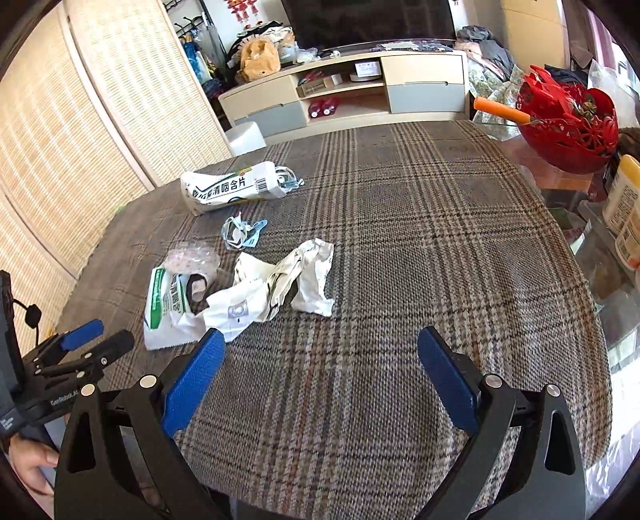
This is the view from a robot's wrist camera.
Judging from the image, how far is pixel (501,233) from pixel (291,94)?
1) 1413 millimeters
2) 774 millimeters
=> 1
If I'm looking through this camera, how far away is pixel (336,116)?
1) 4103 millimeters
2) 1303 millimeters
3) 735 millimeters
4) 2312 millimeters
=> 2
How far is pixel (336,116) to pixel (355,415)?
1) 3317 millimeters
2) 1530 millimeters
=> 2
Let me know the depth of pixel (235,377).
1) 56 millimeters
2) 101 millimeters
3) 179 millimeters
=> 3
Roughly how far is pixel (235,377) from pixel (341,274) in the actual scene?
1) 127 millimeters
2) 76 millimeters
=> 1
